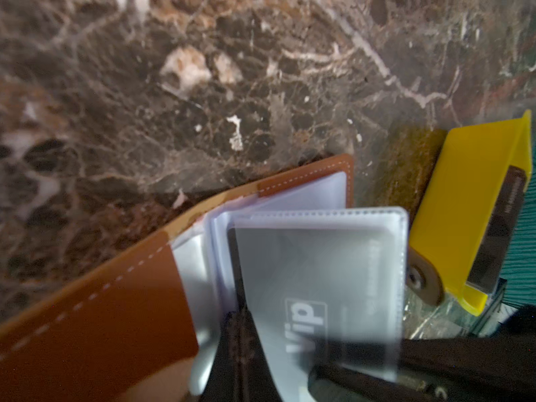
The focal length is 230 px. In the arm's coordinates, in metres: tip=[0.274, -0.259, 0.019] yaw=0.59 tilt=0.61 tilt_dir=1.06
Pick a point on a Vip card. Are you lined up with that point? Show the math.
Vip card: at (305, 313)
Where the gripper would land if lowered straight down: (227, 314)
Offset right in the image ≈ 0.019 m
Offset up in the image ≈ 0.009 m
Image right, in the arm's axes = (cos(yaw), sin(yaw)) = (cos(0.59), sin(0.59)) = (0.831, 0.556)
Image up, in the arm's axes = (-sin(yaw), cos(yaw)) = (-0.556, 0.831)
Move = offset right · image right + offset up · image up = 0.019 · (0.831, 0.556) + 0.009 · (-0.556, 0.831) = (0.011, 0.018) m
Target = tip + move = (0.274, -0.259) + (0.011, 0.018) = (0.285, -0.241) m
Distance to move = √(0.011² + 0.018²) = 0.021 m
Lined up (within 0.02 m)? 0.021 ≥ 0.02, so no
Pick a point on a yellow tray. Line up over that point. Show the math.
Yellow tray: at (465, 194)
Where the gripper would land if lowered straight down: (227, 314)
Offset right in the image ≈ 0.175 m
Offset up in the image ≈ 0.035 m
Image right, in the arm's axes = (cos(yaw), sin(yaw)) = (cos(0.59), sin(0.59)) = (0.831, 0.556)
Image up, in the arm's axes = (-sin(yaw), cos(yaw)) = (-0.556, 0.831)
Move = offset right · image right + offset up · image up = 0.175 · (0.831, 0.556) + 0.035 · (-0.556, 0.831) = (0.126, 0.126) m
Target = tip + move = (0.274, -0.259) + (0.126, 0.126) = (0.400, -0.133) m
Distance to move = √(0.126² + 0.126²) = 0.178 m
Lined up before moving (within 0.02 m)? 0.178 ≥ 0.02, so no
